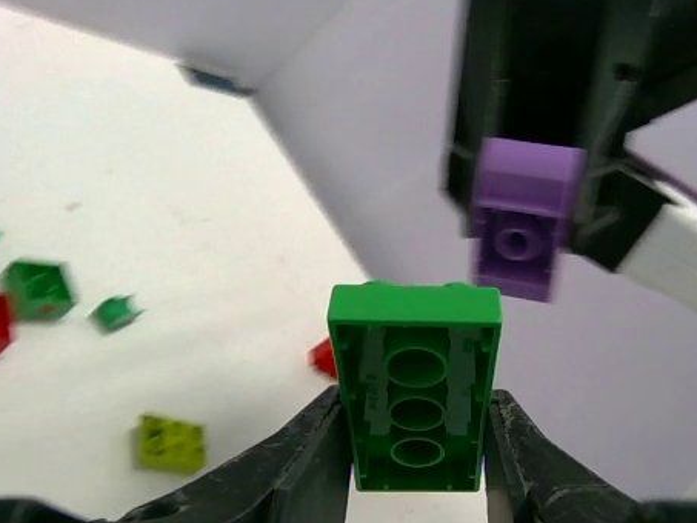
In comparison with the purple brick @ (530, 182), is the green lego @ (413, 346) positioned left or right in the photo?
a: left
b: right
a: left
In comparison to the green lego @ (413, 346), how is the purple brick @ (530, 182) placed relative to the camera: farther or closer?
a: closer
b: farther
b: farther
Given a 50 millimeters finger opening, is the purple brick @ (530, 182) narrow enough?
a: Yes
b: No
a: Yes
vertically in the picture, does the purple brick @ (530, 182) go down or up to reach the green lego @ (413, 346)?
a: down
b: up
a: down
